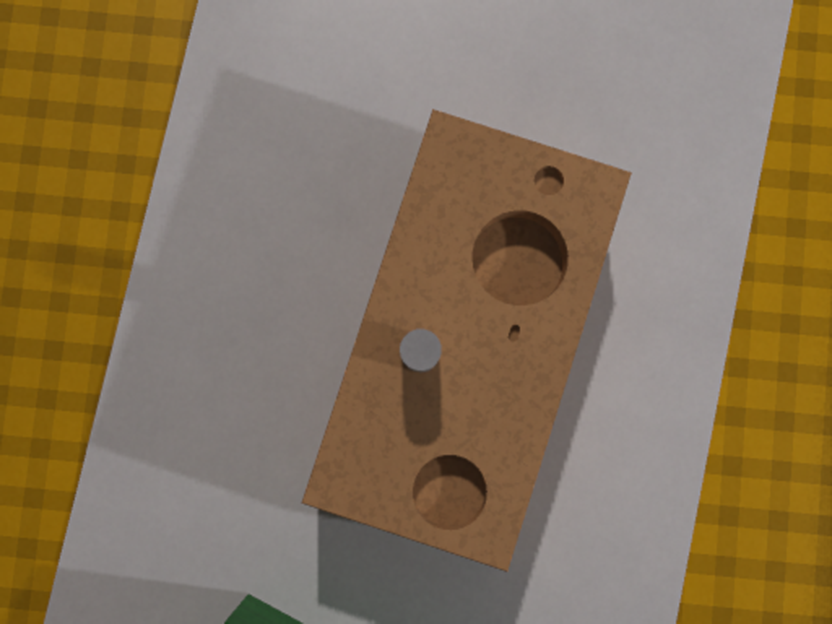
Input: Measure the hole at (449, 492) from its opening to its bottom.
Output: 0.01 m
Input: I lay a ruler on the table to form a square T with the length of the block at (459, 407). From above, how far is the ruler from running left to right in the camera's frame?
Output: 18°
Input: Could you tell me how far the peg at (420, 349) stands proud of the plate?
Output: 0.04 m
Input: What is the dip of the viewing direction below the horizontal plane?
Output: 85°
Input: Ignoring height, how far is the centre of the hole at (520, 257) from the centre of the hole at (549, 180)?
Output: 0.04 m
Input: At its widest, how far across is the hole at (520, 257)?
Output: 0.04 m
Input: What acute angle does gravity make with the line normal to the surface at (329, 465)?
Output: 0°
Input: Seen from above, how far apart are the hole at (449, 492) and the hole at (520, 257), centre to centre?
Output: 0.10 m
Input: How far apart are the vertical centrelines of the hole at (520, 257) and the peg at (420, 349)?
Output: 0.06 m
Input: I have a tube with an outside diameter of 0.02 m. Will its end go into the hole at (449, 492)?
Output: yes
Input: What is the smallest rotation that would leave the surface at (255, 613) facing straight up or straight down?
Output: 90°
